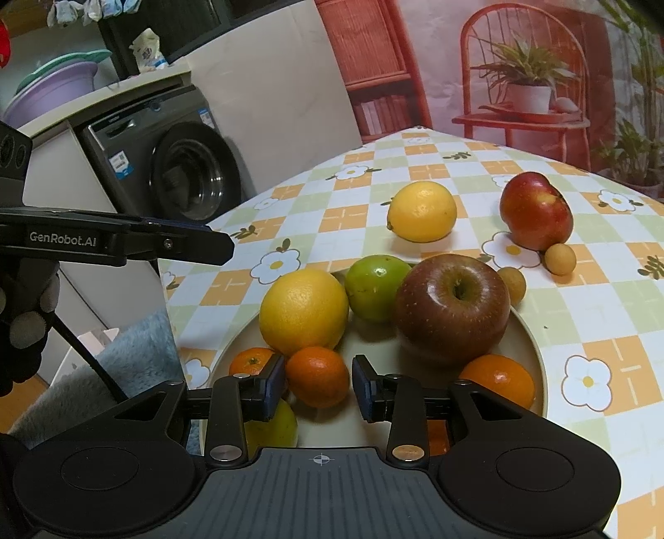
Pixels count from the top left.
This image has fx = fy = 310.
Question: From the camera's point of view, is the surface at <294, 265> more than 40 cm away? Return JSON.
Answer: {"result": false}

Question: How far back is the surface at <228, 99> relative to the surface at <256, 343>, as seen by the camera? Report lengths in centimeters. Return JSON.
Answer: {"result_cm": 86.1}

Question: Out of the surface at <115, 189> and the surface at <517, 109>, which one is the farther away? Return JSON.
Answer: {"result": "surface at <115, 189>"}

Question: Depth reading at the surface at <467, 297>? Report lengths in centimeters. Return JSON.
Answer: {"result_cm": 13.9}

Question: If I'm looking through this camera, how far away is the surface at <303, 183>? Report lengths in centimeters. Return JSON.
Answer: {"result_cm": 48.0}

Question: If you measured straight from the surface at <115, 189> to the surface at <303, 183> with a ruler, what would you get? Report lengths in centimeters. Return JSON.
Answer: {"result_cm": 66.9}

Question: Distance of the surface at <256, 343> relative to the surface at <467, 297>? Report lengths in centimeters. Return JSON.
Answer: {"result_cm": 14.3}

